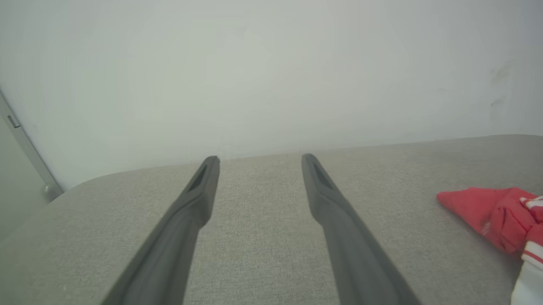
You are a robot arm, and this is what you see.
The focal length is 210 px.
From the lens, the point at (x=238, y=159) is about 45.0 cm away.
Measured point to point, the point at (x=238, y=148) and the garment at (x=487, y=212) are 52.8 cm apart.
The picture puts the garment at (x=487, y=212) at a depth of 20.7 cm.
The point at (x=312, y=133) lies at roughly 61.1 cm from the camera.
The camera is separated from the point at (x=243, y=219) by 27.2 cm.
